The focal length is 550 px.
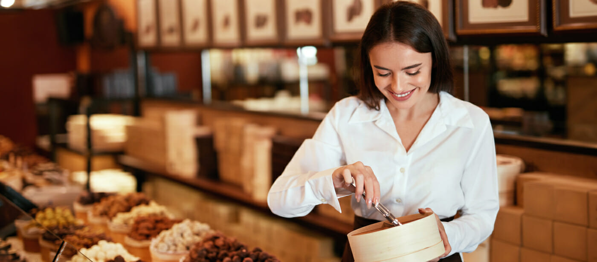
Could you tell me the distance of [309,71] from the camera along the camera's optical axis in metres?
7.75

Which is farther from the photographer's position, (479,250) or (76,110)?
(76,110)

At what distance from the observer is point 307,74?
7637mm

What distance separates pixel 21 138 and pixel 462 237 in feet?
24.3

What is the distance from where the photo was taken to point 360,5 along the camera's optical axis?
2.81 metres

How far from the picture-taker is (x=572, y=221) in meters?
1.91

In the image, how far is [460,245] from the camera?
1.44 metres

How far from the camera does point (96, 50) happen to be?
7.03m

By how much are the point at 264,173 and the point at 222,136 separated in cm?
63

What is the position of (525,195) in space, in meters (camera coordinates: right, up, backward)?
(0.85, -0.24, -2.05)

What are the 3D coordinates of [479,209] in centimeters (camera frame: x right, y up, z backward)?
(49, -21, -150)

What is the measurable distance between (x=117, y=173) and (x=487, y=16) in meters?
3.76

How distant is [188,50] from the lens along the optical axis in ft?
14.5

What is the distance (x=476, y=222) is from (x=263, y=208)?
6.49 feet

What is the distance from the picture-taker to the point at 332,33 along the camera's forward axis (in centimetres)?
301

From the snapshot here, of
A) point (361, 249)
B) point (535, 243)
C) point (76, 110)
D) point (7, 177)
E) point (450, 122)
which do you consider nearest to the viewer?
point (361, 249)

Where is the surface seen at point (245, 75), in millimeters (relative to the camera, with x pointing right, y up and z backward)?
(-742, 781, -7785)

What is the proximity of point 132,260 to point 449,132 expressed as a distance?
1.14 metres

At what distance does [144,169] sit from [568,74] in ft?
14.6

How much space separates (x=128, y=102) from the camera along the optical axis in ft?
17.2

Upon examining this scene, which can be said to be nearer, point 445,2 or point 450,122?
point 450,122

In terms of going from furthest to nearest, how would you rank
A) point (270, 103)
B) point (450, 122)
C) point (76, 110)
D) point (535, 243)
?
point (76, 110)
point (270, 103)
point (535, 243)
point (450, 122)

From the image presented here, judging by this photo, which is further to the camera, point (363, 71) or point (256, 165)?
point (256, 165)
